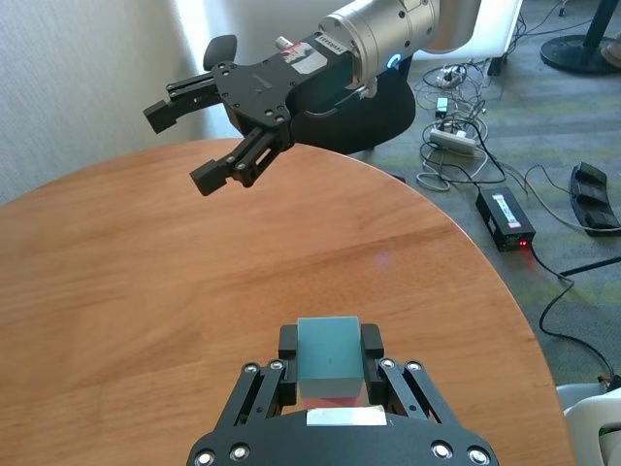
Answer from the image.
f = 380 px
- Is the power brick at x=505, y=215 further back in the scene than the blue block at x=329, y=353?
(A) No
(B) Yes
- (B) Yes
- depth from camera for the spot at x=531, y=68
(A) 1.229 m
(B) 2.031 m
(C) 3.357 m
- (B) 2.031 m
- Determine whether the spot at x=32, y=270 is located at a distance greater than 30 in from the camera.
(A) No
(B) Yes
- (A) No
